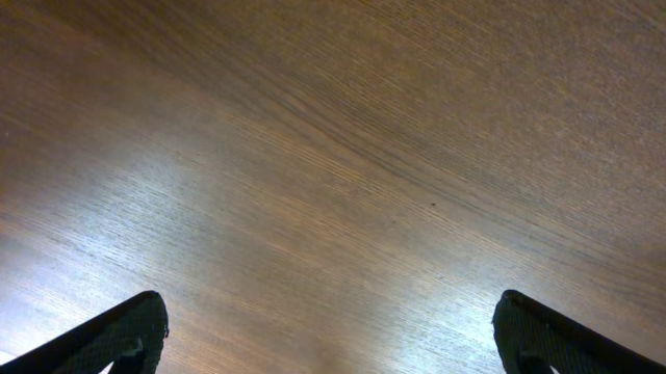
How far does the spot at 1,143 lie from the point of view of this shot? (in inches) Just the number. 11.6
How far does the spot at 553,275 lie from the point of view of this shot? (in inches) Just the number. 11.3
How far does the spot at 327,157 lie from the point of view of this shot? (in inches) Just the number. 10.7
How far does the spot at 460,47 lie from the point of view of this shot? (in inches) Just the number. 9.3
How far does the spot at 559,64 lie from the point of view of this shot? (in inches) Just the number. 9.2
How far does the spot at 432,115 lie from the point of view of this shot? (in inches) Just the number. 10.0
